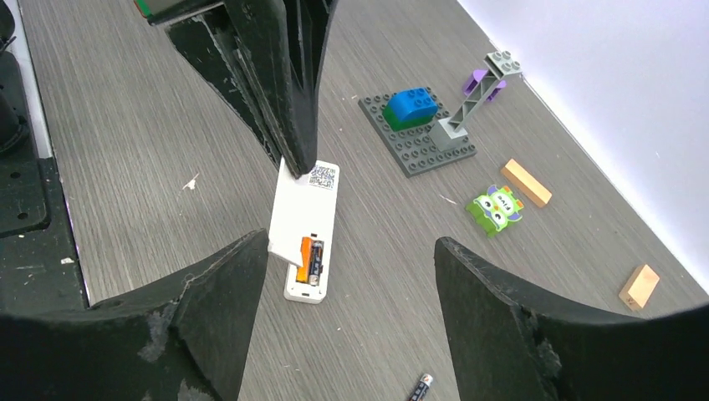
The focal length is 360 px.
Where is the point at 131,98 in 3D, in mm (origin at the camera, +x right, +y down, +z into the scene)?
(-238, -110, 379)

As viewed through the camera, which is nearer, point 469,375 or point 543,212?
point 469,375

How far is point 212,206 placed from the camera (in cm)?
34.7

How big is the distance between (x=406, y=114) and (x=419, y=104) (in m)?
0.021

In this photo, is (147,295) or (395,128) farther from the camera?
(395,128)

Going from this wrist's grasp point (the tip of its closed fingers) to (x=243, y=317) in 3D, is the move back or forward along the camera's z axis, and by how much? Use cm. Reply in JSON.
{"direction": "back", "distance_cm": 2.9}

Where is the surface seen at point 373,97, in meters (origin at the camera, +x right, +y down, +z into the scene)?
(0.023, -0.142, 0.493)

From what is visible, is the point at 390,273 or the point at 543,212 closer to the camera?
the point at 390,273

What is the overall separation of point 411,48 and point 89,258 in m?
0.532

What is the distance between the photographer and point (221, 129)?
0.395m

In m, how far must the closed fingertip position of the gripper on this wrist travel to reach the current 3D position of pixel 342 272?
0.213

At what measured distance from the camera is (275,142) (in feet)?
0.535

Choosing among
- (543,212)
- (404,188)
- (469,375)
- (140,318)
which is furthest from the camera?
(543,212)

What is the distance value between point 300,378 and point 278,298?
69 mm

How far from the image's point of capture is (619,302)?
0.460 metres

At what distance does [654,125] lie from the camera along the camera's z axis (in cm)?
54.8

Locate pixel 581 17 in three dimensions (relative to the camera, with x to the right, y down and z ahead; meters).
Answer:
(0.370, -0.304, 0.588)

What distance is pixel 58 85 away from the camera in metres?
0.358

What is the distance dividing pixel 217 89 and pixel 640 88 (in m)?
0.645

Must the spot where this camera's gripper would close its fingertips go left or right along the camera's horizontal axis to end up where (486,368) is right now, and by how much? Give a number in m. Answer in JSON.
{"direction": "right", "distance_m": 0.036}

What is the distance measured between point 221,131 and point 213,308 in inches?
13.17

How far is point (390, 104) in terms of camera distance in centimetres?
46.2

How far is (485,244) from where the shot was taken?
43.5 cm

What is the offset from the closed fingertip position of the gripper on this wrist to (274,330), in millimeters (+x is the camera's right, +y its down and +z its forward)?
(-67, 93, 158)

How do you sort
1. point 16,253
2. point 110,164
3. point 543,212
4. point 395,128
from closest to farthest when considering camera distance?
1. point 16,253
2. point 110,164
3. point 395,128
4. point 543,212

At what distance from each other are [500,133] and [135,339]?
580mm

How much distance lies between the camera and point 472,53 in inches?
25.95
